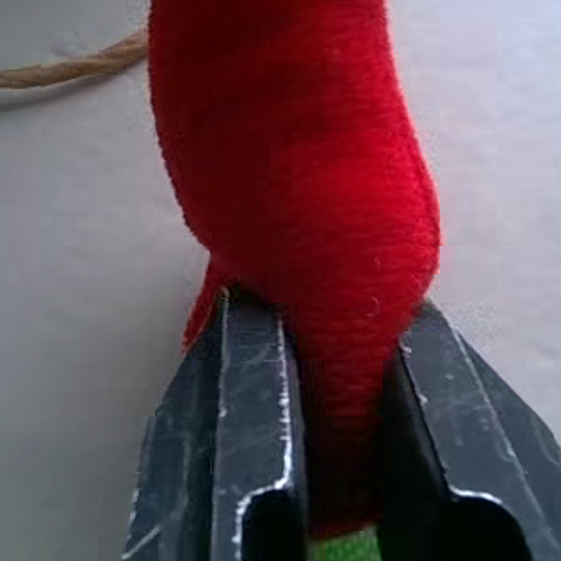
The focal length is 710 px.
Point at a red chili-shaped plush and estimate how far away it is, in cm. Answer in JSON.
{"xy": [301, 182], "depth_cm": 7.6}
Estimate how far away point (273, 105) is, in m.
0.08
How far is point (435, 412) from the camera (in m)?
0.07
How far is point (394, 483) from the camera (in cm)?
6.9
